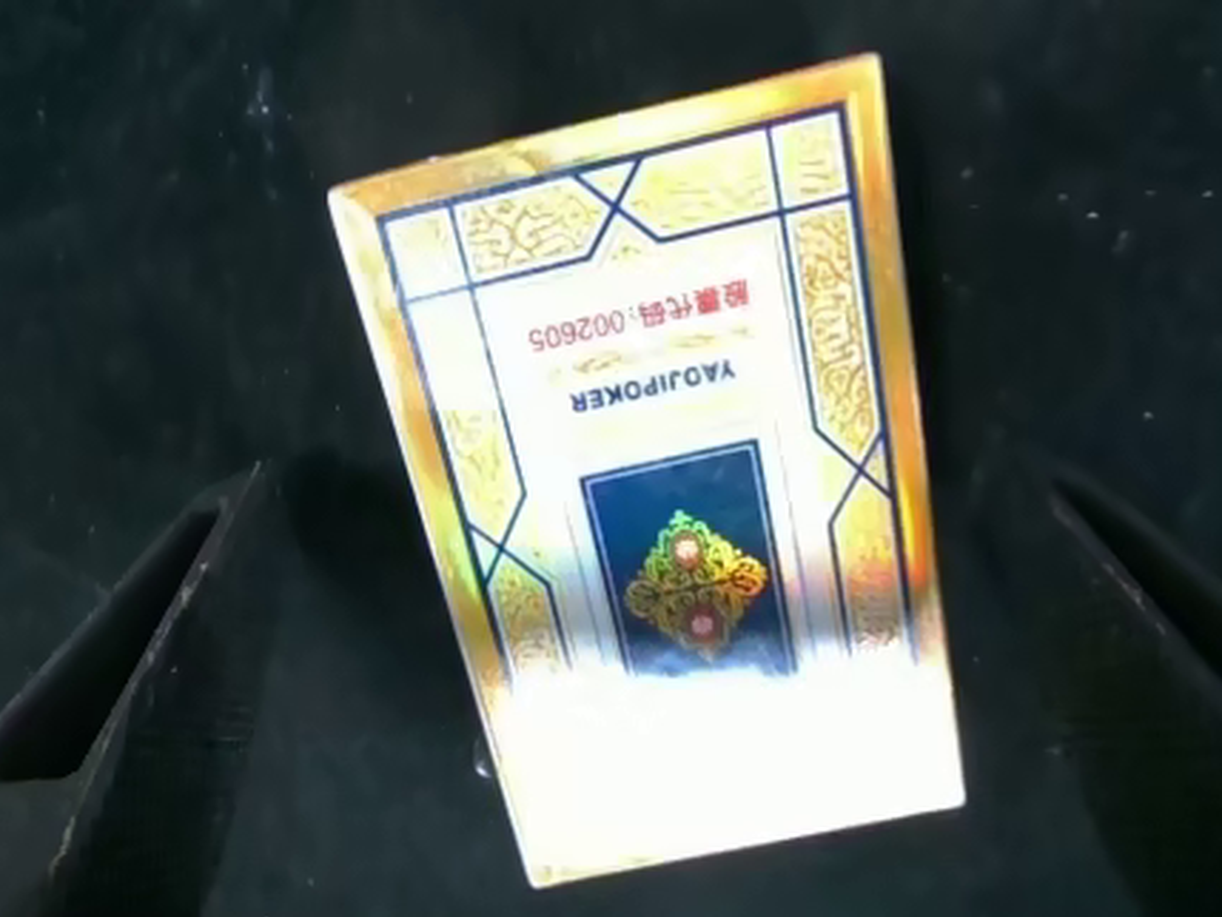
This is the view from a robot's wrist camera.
**How long is the card box, as best you can tell? I need it in millimetres.**
96 mm

**If I'm looking through this camera, how far away is the card box? I need it in millimetres.**
112 mm

**How much is the width of the card box? I need it in millimetres.**
61 mm

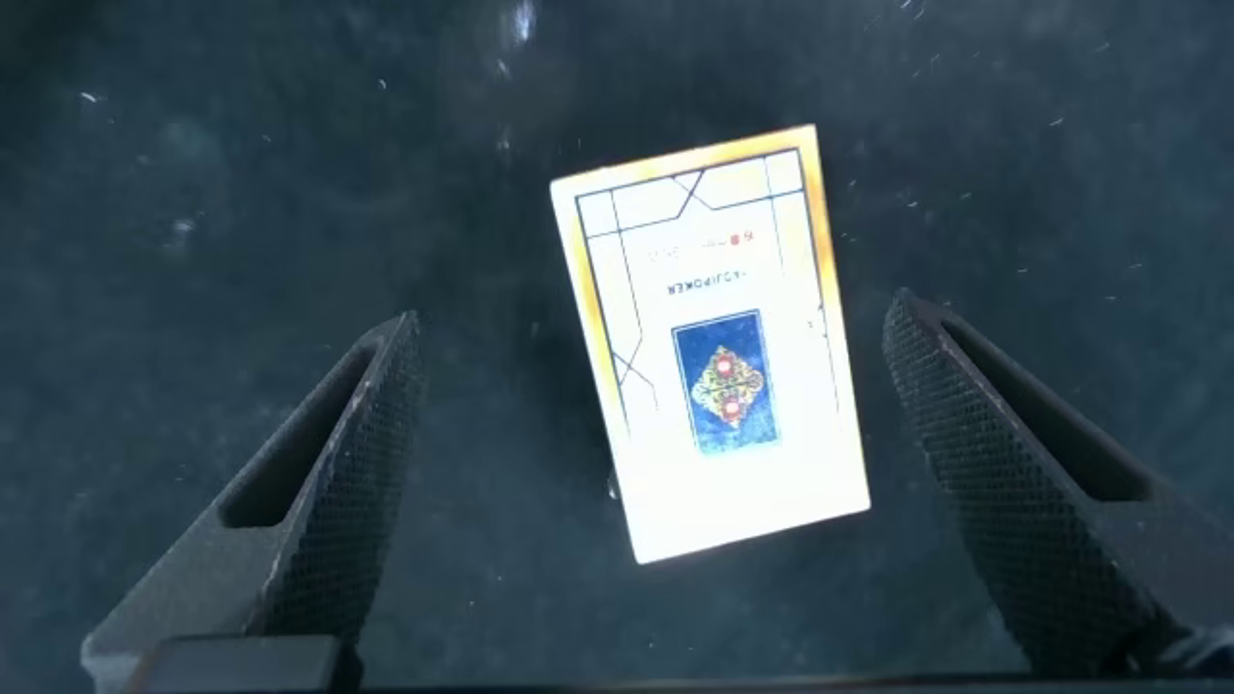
**If I'm looking through this camera, how far away is the card box? I need it in millimetres.**
143 mm

